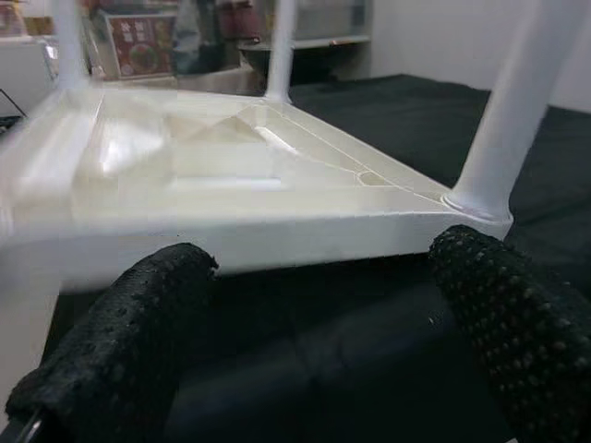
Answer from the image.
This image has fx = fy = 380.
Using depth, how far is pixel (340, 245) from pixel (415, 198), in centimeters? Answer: Approx. 7.7 cm
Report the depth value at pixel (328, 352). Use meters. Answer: Approx. 0.225 m
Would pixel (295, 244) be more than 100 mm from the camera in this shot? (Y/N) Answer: Y
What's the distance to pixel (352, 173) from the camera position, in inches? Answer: Approx. 13.7 in
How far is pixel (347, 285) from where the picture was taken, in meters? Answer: Approx. 0.277 m
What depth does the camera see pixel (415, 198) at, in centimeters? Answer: Approx. 27.8 cm
